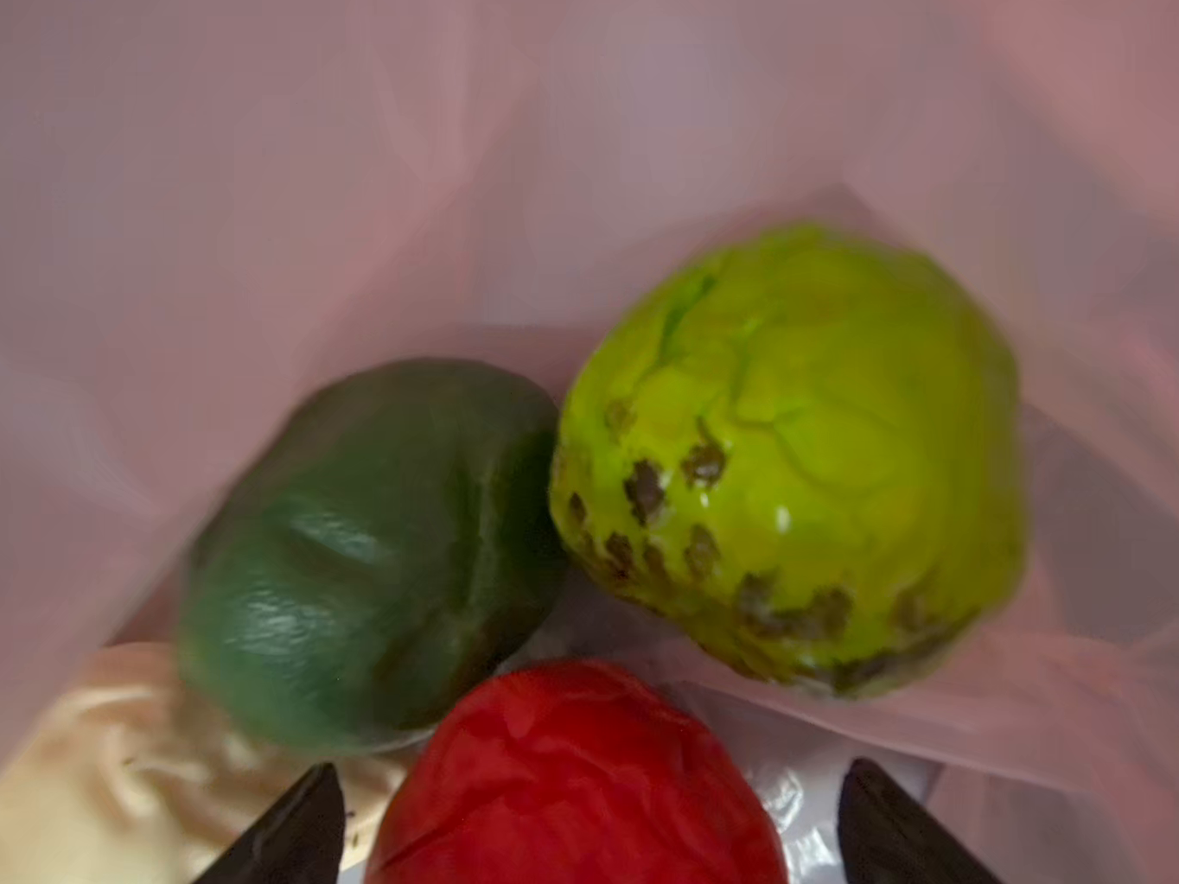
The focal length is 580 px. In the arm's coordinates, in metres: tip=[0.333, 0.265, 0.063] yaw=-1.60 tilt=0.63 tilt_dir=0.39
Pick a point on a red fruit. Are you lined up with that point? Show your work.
Red fruit: at (573, 849)
Spot straight below the gripper: (577, 796)
Error right in the image ≈ 0.004 m
Error up in the image ≈ -0.001 m
Image right, in the arm's axes = (cos(yaw), sin(yaw)) = (cos(-1.60), sin(-1.60)) = (-0.029, -1.000)
Image up, in the arm's axes = (-sin(yaw), cos(yaw)) = (1.000, -0.029)
Move = error right × image right + error up × image up = 0.004 × (-0.029, -1.000) + (-0.001) × (1.000, -0.029) = (-0.001, -0.004) m
Goal = tip + move = (0.333, 0.265) + (-0.001, -0.004) = (0.332, 0.261) m
Length of the move = √((-0.001)² + (-0.004)²) = 0.004 m
Lined up (within 0.02 m)? 0.004 < 0.02, so yes
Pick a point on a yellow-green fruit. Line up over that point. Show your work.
Yellow-green fruit: at (787, 463)
Spot straight below the gripper: (577, 796)
Error right in the image ≈ 0.033 m
Error up in the image ≈ 0.048 m
Image right, in the arm's axes = (cos(yaw), sin(yaw)) = (cos(-1.60), sin(-1.60)) = (-0.029, -1.000)
Image up, in the arm's axes = (-sin(yaw), cos(yaw)) = (1.000, -0.029)
Move = error right × image right + error up × image up = 0.033 × (-0.029, -1.000) + 0.048 × (1.000, -0.029) = (0.047, -0.034) m
Goal = tip + move = (0.333, 0.265) + (0.047, -0.034) = (0.380, 0.231) m
Length of the move = √(0.047² + (-0.034)²) = 0.058 m
Lined up to begin with (within 0.02 m)? 0.058 ≥ 0.02, so no
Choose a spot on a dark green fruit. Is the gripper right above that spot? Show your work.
Dark green fruit: at (374, 554)
Spot straight below the gripper: (577, 796)
Error right in the image ≈ -0.031 m
Error up in the image ≈ 0.036 m
Image right, in the arm's axes = (cos(yaw), sin(yaw)) = (cos(-1.60), sin(-1.60)) = (-0.029, -1.000)
Image up, in the arm's axes = (-sin(yaw), cos(yaw)) = (1.000, -0.029)
Move = error right × image right + error up × image up = -0.031 × (-0.029, -1.000) + 0.036 × (1.000, -0.029) = (0.037, 0.030) m
Goal = tip + move = (0.333, 0.265) + (0.037, 0.030) = (0.370, 0.295) m
Length of the move = √(0.037² + 0.030²) = 0.048 m
Lined up (within 0.02 m)? 0.048 ≥ 0.02, so no
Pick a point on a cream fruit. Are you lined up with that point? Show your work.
Cream fruit: at (60, 815)
Spot straight below the gripper: (577, 796)
Error right in the image ≈ -0.091 m
Error up in the image ≈ -0.007 m
Image right, in the arm's axes = (cos(yaw), sin(yaw)) = (cos(-1.60), sin(-1.60)) = (-0.029, -1.000)
Image up, in the arm's axes = (-sin(yaw), cos(yaw)) = (1.000, -0.029)
Move = error right × image right + error up × image up = -0.091 × (-0.029, -1.000) + (-0.007) × (1.000, -0.029) = (-0.004, 0.091) m
Goal = tip + move = (0.333, 0.265) + (-0.004, 0.091) = (0.329, 0.356) m
Length of the move = √((-0.004)² + 0.091²) = 0.091 m
Lined up (within 0.02 m)? 0.091 ≥ 0.02, so no
